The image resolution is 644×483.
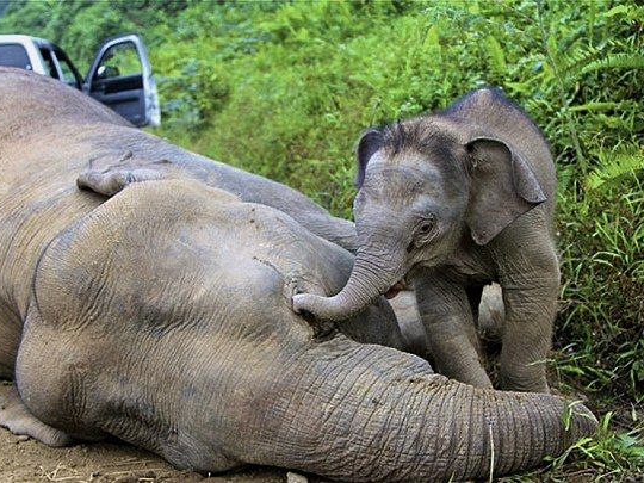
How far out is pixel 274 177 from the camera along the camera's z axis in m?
8.53

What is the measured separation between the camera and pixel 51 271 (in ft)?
12.9

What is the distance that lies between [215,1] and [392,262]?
10886 mm

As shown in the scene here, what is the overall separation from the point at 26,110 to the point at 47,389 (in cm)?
191

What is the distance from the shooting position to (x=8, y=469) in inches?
161

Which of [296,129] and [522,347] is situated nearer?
[522,347]

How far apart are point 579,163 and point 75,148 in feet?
7.89

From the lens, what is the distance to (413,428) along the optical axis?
345 cm

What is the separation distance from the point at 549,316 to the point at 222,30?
9215 mm

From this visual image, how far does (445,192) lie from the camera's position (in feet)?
12.8

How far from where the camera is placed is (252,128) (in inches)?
374

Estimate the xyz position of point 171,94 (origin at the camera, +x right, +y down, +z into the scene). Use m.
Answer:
(-1.46, -1.42, 11.73)

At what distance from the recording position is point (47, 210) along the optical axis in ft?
15.1

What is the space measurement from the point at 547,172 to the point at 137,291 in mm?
1771

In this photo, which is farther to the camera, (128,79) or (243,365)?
(128,79)

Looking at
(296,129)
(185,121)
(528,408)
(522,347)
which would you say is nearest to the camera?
(528,408)

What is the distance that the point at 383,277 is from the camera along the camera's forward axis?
12.0 ft

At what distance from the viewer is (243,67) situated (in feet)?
36.4

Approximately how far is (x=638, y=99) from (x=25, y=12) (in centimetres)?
1180

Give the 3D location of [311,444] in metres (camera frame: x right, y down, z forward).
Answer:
(-0.03, 0.59, 3.52)

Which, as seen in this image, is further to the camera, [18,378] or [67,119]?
[67,119]

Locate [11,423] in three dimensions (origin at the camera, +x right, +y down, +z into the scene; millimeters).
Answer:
(-1135, 666, 4425)

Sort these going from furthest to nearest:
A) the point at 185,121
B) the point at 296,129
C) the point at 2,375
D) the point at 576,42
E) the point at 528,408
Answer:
the point at 185,121 → the point at 296,129 → the point at 576,42 → the point at 2,375 → the point at 528,408
